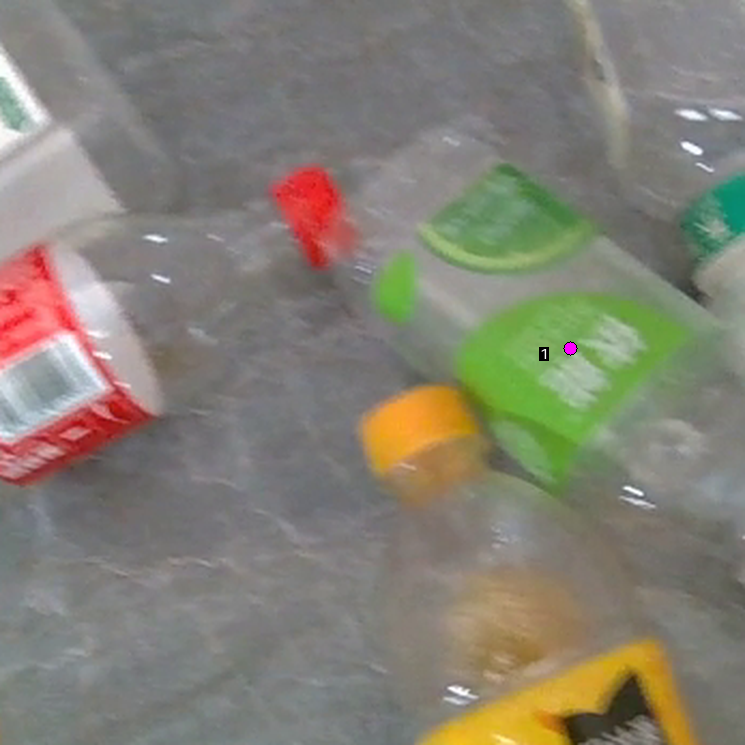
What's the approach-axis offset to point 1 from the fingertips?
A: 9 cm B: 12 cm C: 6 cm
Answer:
B
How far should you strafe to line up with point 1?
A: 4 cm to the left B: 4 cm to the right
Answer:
B
